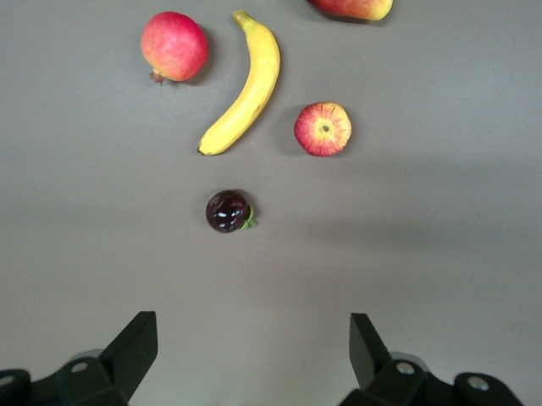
Q: which way does the banana near [255, 95] move in the image to get to the small dark fruit near [229, 211], up or down?
A: Down
Q: Quick one: is the small dark fruit near [229, 211] right or left of the gripper in the frame?
A: Left
